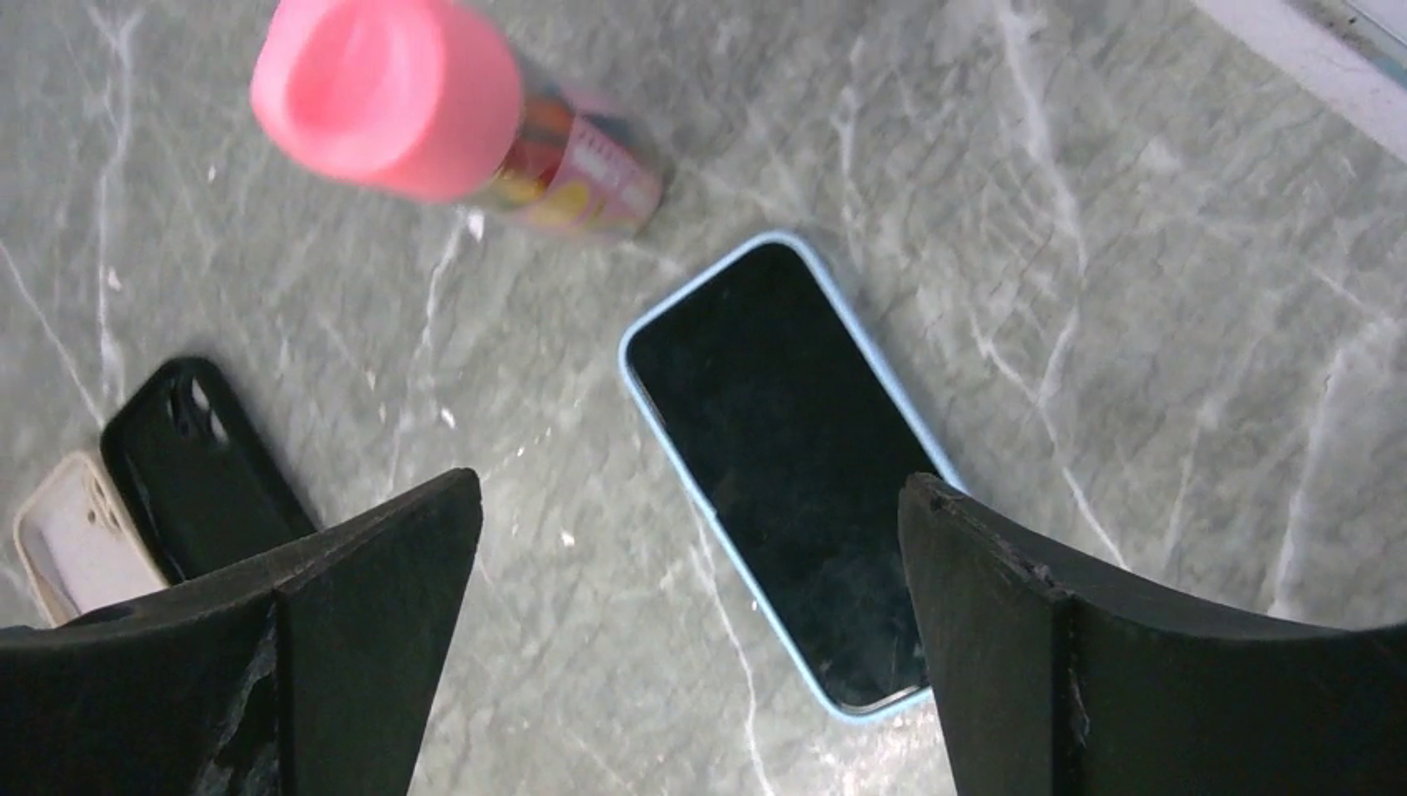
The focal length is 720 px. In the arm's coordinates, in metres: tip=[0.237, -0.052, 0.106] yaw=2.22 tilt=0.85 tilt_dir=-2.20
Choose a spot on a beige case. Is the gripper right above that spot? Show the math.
Beige case: pixel (90, 567)
Going straight down, the gripper lands at: (782, 435)
Offset right in the image ~ -0.336 m
Offset up in the image ~ -0.077 m
Image right, in the arm's axes = (cos(yaw), sin(yaw)) = (cos(2.22), sin(2.22)) = (-0.605, 0.797)
Image up, in the arm's axes = (-sin(yaw), cos(yaw)) = (-0.797, -0.605)
Move = offset right * image right + offset up * image up = -0.336 * (-0.605, 0.797) + (-0.077) * (-0.797, -0.605) = (0.265, -0.221) m
Goal = tip + move = (0.237, -0.052) + (0.265, -0.221) = (0.502, -0.273) m
Length of the move = sqrt(0.265**2 + (-0.221)**2) = 0.345 m
Lined up (within 0.02 m)? 0.345 >= 0.02, so no
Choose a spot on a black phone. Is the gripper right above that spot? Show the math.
Black phone: pixel (759, 377)
Going straight down, the gripper lands at: (782, 435)
Offset right in the image ~ -0.008 m
Offset up in the image ~ 0.020 m
Image right, in the arm's axes = (cos(yaw), sin(yaw)) = (cos(2.22), sin(2.22)) = (-0.605, 0.797)
Image up, in the arm's axes = (-sin(yaw), cos(yaw)) = (-0.797, -0.605)
Move = offset right * image right + offset up * image up = -0.008 * (-0.605, 0.797) + 0.020 * (-0.797, -0.605) = (-0.011, -0.018) m
Goal = tip + move = (0.237, -0.052) + (-0.011, -0.018) = (0.226, -0.070) m
Length of the move = sqrt((-0.011)**2 + (-0.018)**2) = 0.021 m
Lined up (within 0.02 m)? 0.021 >= 0.02, so no
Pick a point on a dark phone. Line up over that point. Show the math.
Dark phone: pixel (198, 480)
Going straight down, the gripper lands at: (782, 435)
Offset right in the image ~ -0.263 m
Offset up in the image ~ -0.030 m
Image right, in the arm's axes = (cos(yaw), sin(yaw)) = (cos(2.22), sin(2.22)) = (-0.605, 0.797)
Image up, in the arm's axes = (-sin(yaw), cos(yaw)) = (-0.797, -0.605)
Move = offset right * image right + offset up * image up = -0.263 * (-0.605, 0.797) + (-0.030) * (-0.797, -0.605) = (0.183, -0.191) m
Goal = tip + move = (0.237, -0.052) + (0.183, -0.191) = (0.420, -0.243) m
Length of the move = sqrt(0.183**2 + (-0.191)**2) = 0.265 m
Lined up before moving (within 0.02 m)? 0.265 >= 0.02, so no
